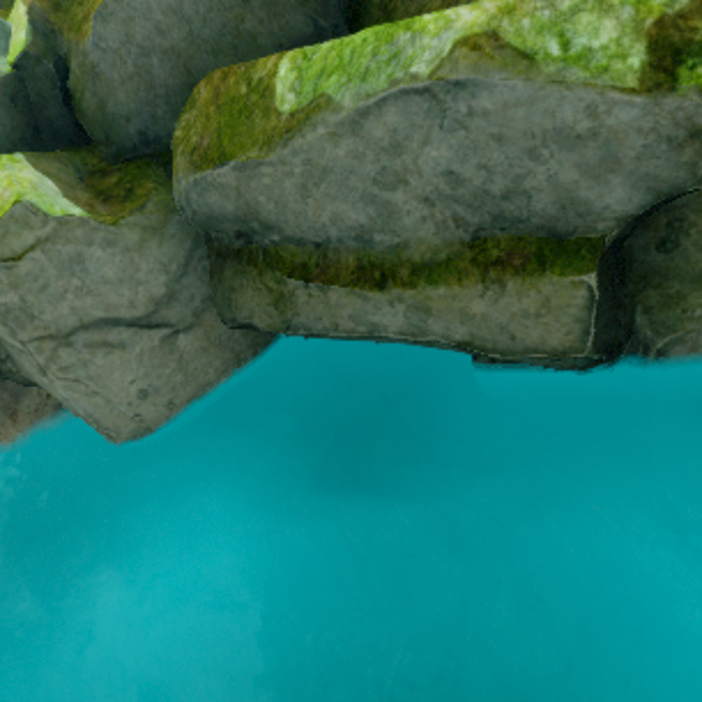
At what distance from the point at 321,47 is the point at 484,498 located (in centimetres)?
623

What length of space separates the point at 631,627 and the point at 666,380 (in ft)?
9.73

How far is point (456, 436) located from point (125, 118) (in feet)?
23.2

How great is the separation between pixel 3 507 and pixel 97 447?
2.04 metres

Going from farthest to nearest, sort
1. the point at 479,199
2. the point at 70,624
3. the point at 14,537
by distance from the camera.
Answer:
the point at 14,537 > the point at 70,624 > the point at 479,199

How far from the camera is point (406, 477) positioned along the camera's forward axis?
36.9ft

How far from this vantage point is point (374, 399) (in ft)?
40.0

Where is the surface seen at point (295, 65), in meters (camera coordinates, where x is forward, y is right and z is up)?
(9.08, -0.74, 3.52)

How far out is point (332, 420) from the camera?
12305mm

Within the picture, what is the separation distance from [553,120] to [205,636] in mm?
8002

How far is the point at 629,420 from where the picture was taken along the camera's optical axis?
10374mm

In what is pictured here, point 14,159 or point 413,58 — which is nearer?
point 413,58

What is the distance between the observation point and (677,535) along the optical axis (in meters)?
9.24

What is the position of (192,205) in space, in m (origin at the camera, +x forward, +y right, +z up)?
(10.46, -2.36, 2.11)

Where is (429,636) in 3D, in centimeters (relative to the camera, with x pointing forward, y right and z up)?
(1054, 99, -395)

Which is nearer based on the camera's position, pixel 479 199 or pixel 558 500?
pixel 479 199

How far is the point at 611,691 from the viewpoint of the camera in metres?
9.44

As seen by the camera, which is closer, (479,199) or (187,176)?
(479,199)

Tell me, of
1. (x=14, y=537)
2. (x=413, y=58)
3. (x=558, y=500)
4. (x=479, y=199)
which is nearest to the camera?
(x=413, y=58)

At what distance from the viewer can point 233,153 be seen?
9438mm

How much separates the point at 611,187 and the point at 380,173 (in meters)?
2.46

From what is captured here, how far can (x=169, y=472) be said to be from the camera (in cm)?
1197

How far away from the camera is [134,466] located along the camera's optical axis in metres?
12.0
